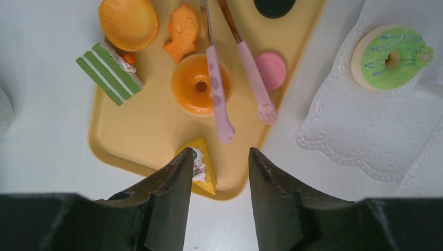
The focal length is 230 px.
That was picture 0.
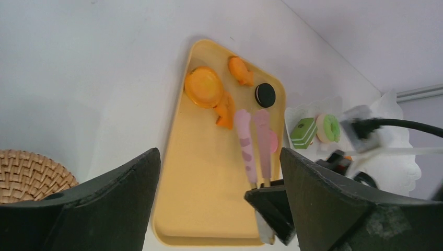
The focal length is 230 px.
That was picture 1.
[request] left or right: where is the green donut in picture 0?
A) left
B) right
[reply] B) right
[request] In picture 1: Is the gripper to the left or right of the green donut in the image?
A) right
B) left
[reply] B) left
